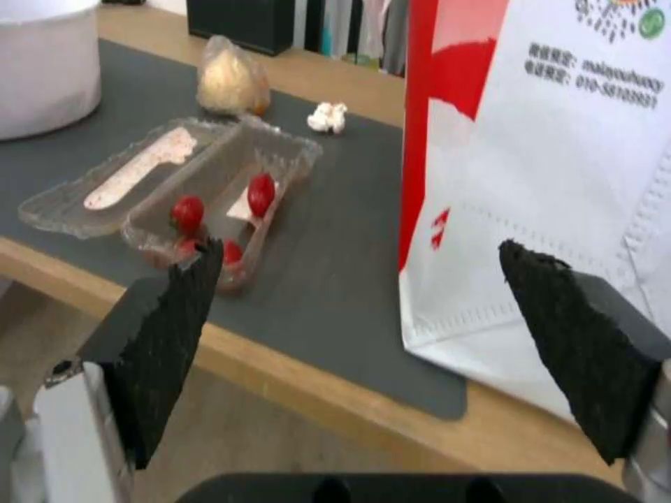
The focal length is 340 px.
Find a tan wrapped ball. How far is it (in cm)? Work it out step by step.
Pixel: (231, 81)
Endpoints: (197, 73), (267, 77)
Span in pixels = √((267 − 197)² + (77 − 73)²) = 70 px
Actual span ≈ 9.4 cm
Depth = focal length × actual span / span in pixels = 340 × 9.4 / 70 = 45.7 cm
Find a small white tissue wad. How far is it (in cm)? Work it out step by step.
Pixel: (327, 116)
Endpoints: (308, 115), (345, 118)
Span in pixels = √((345 − 308)² + (118 − 115)²) = 37 px
Actual span ≈ 5.4 cm
Depth = focal length × actual span / span in pixels = 340 × 5.4 / 37 = 49.6 cm
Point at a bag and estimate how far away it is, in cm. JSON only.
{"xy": [560, 154], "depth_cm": 17.2}
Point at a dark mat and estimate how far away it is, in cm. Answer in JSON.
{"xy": [335, 230], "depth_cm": 34.1}
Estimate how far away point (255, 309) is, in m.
0.263
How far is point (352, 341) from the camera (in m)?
0.258
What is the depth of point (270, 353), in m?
0.242
